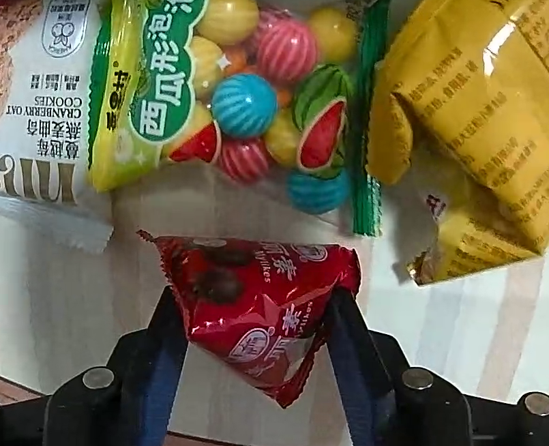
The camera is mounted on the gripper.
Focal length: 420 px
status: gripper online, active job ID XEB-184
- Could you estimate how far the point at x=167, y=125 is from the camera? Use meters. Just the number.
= 0.106
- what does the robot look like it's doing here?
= It seems to be grasping a red snack packet from among other packaged snacks.
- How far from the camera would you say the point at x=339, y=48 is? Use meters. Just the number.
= 0.108
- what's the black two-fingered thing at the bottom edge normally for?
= gripping and picking up objects
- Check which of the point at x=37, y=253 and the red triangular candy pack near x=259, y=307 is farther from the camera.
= point at x=37, y=253
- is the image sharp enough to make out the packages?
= yes, a bit soft but clear enough
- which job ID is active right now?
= The active job ID is XEB-184.
